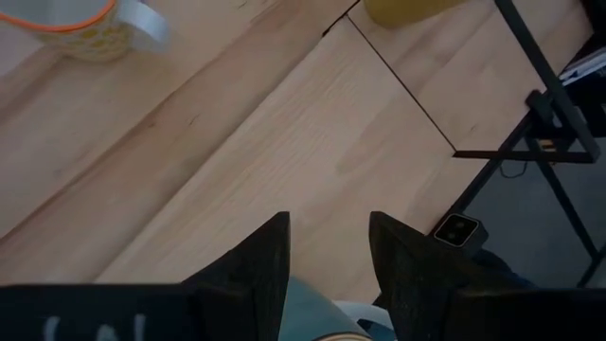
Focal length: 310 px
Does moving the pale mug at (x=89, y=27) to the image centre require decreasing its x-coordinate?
no
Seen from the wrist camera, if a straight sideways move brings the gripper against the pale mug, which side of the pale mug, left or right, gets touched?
right
